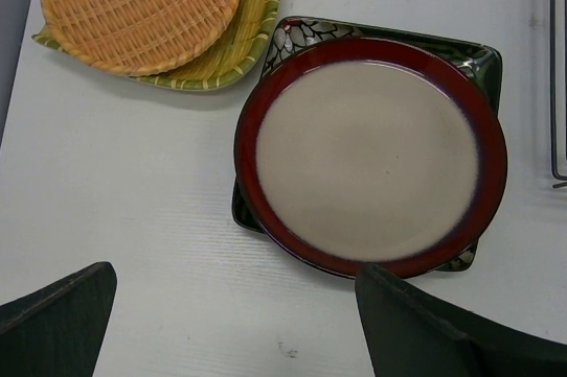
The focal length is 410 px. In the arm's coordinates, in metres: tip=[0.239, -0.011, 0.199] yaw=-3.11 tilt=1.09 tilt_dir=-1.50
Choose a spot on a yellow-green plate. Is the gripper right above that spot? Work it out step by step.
Yellow-green plate: pixel (262, 15)
Going straight down, the gripper lands at: (261, 293)
Gap right in the image ≈ 0.002 m
Gap up in the image ≈ 0.234 m
Image right, in the arm's axes = (cos(yaw), sin(yaw)) = (cos(-3.11), sin(-3.11)) = (-1.000, -0.032)
Image up, in the arm's axes = (-sin(yaw), cos(yaw)) = (0.032, -1.000)
Move = gap right × image right + gap up × image up = 0.002 × (-1.000, -0.032) + 0.234 × (0.032, -1.000) = (0.005, -0.234) m
Target = tip + move = (0.239, -0.011) + (0.005, -0.234) = (0.244, -0.245) m
Length of the move = √(0.005² + (-0.234)²) = 0.234 m
Lined up (within 0.02 m)? 0.234 ≥ 0.02, so no
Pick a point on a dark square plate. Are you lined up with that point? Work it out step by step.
Dark square plate: pixel (480, 62)
Going straight down, the gripper lands at: (261, 293)
Gap right in the image ≈ 0.179 m
Gap up in the image ≈ 0.182 m
Image right, in the arm's axes = (cos(yaw), sin(yaw)) = (cos(-3.11), sin(-3.11)) = (-1.000, -0.032)
Image up, in the arm's axes = (-sin(yaw), cos(yaw)) = (0.032, -1.000)
Move = gap right × image right + gap up × image up = 0.179 × (-1.000, -0.032) + 0.182 × (0.032, -1.000) = (-0.173, -0.188) m
Target = tip + move = (0.239, -0.011) + (-0.173, -0.188) = (0.066, -0.199) m
Length of the move = √((-0.173)² + (-0.188)²) = 0.255 m
Lined up (within 0.02 m)? 0.255 ≥ 0.02, so no
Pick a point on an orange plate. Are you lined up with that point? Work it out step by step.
Orange plate: pixel (138, 8)
Going straight down, the gripper lands at: (261, 293)
Gap right in the image ≈ -0.107 m
Gap up in the image ≈ 0.247 m
Image right, in the arm's axes = (cos(yaw), sin(yaw)) = (cos(-3.11), sin(-3.11)) = (-1.000, -0.032)
Image up, in the arm's axes = (-sin(yaw), cos(yaw)) = (0.032, -1.000)
Move = gap right × image right + gap up × image up = -0.107 × (-1.000, -0.032) + 0.247 × (0.032, -1.000) = (0.115, -0.244) m
Target = tip + move = (0.239, -0.011) + (0.115, -0.244) = (0.354, -0.255) m
Length of the move = √(0.115² + (-0.244)²) = 0.270 m
Lined up (within 0.02 m)? 0.270 ≥ 0.02, so no
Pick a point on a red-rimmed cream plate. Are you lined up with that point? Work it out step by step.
Red-rimmed cream plate: pixel (369, 156)
Going straight down, the gripper lands at: (261, 293)
Gap right in the image ≈ 0.087 m
Gap up in the image ≈ 0.105 m
Image right, in the arm's axes = (cos(yaw), sin(yaw)) = (cos(-3.11), sin(-3.11)) = (-1.000, -0.032)
Image up, in the arm's axes = (-sin(yaw), cos(yaw)) = (0.032, -1.000)
Move = gap right × image right + gap up × image up = 0.087 × (-1.000, -0.032) + 0.105 × (0.032, -1.000) = (-0.084, -0.108) m
Target = tip + move = (0.239, -0.011) + (-0.084, -0.108) = (0.155, -0.119) m
Length of the move = √((-0.084)² + (-0.108)²) = 0.137 m
Lined up (within 0.02 m)? 0.137 ≥ 0.02, so no
